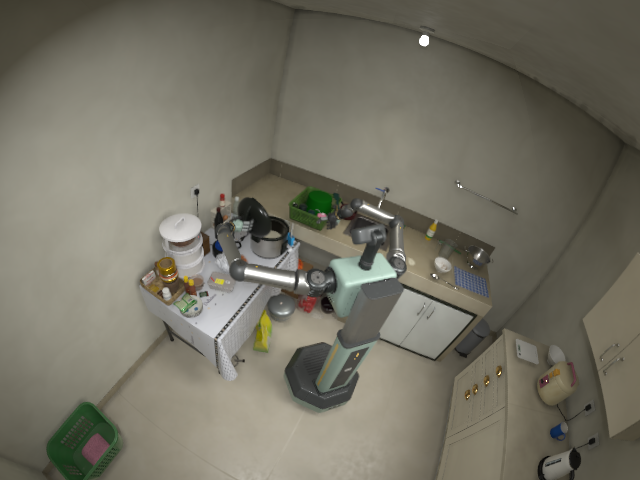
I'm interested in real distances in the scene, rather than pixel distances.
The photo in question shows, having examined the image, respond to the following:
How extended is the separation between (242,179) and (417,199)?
1534 mm

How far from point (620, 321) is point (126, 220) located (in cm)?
275.1

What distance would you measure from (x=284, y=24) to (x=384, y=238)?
6.327ft

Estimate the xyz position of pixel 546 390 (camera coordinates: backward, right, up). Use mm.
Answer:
(-1171, 1407, -935)

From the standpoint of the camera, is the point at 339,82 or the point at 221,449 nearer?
the point at 221,449

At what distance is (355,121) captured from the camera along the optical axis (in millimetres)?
2191

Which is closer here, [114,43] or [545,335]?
[114,43]

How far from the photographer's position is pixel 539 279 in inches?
85.72

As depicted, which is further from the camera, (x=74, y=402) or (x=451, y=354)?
(x=451, y=354)

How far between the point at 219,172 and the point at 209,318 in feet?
3.583

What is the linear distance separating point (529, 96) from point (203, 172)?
8.136ft

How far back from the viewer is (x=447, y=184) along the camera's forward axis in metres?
2.157

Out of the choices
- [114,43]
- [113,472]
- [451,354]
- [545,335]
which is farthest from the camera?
[451,354]

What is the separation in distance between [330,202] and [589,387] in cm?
240.6

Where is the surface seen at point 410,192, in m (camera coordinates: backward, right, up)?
(-2.331, 0.783, 0.411)

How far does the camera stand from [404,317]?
223.7 cm

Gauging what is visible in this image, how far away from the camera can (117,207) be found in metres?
1.226

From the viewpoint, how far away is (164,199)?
156.6cm

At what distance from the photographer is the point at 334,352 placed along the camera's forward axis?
145.7 centimetres

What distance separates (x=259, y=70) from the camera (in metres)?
1.864

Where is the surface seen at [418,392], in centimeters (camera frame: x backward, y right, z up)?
(-211.2, 86.0, -133.2)

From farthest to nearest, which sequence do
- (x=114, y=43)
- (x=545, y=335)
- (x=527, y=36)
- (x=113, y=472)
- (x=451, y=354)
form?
(x=451, y=354) > (x=545, y=335) > (x=113, y=472) > (x=114, y=43) > (x=527, y=36)

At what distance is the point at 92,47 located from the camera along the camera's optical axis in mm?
690
